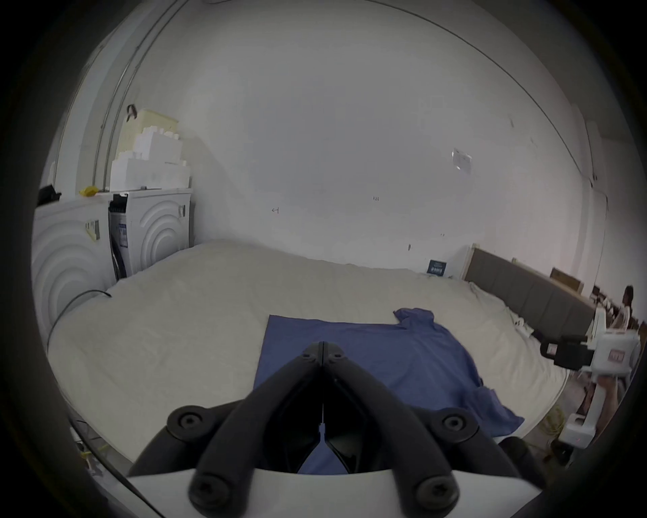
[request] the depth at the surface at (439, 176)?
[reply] Close to 1.181 m.
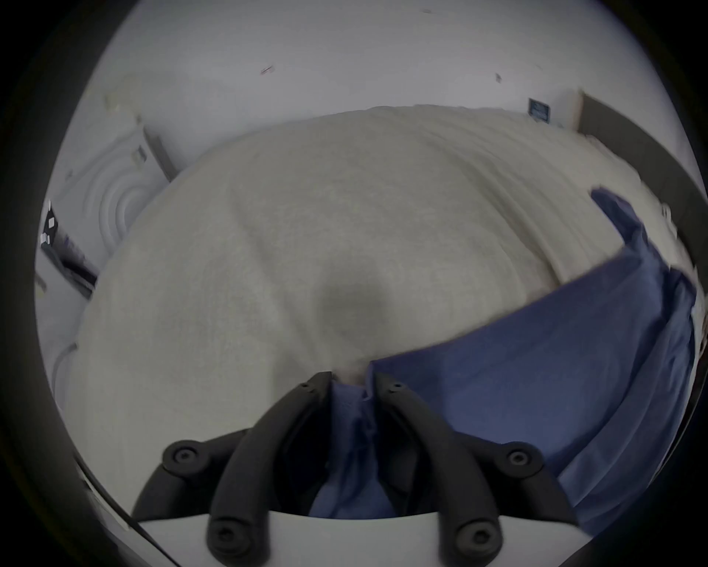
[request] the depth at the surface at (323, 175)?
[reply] Close to 0.238 m.
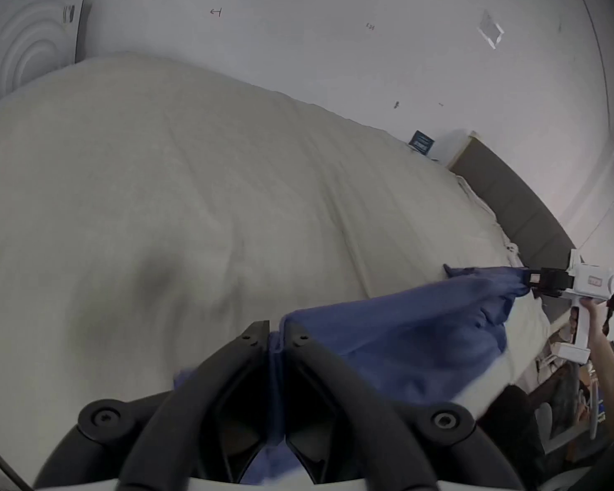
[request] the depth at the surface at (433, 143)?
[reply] Close to 1.286 m.
